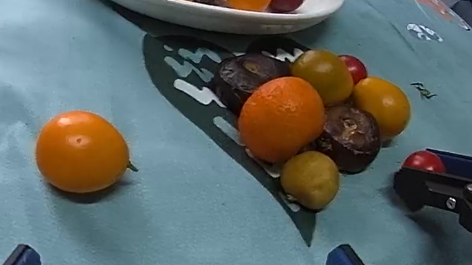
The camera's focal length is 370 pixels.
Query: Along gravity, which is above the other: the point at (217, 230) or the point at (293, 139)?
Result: point at (293, 139)
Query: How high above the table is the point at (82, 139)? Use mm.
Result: 26
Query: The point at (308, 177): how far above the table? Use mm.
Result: 16
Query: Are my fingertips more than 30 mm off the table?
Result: no
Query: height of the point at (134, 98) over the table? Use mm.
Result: 0
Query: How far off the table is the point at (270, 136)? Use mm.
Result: 21
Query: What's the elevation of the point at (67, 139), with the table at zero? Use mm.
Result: 26
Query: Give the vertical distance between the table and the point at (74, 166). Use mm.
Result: 20
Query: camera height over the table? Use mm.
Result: 138
